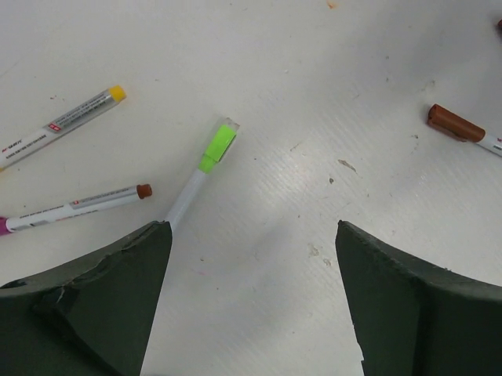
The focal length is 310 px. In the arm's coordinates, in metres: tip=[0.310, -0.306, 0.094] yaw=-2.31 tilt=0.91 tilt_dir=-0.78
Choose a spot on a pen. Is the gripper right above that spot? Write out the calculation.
Pen: pixel (108, 98)
Spot straight below the gripper: (246, 219)
Gap right in the picture: about -0.095 m
Gap up in the picture: about 0.082 m
Picture right, in the arm's axes = (cos(yaw), sin(yaw)) = (cos(-2.31), sin(-2.31)) = (-0.674, -0.739)
Picture up, in the arm's axes = (-sin(yaw), cos(yaw)) = (0.739, -0.674)
Move = gap right * picture right + gap up * picture up = -0.095 * (-0.674, -0.739) + 0.082 * (0.739, -0.674) = (0.125, 0.015) m
New position = tip + move = (0.310, -0.306) + (0.125, 0.015) = (0.435, -0.291) m
Distance to move = sqrt(0.125^2 + 0.015^2) = 0.126 m
Lined up (within 0.02 m)? 0.126 >= 0.02, so no
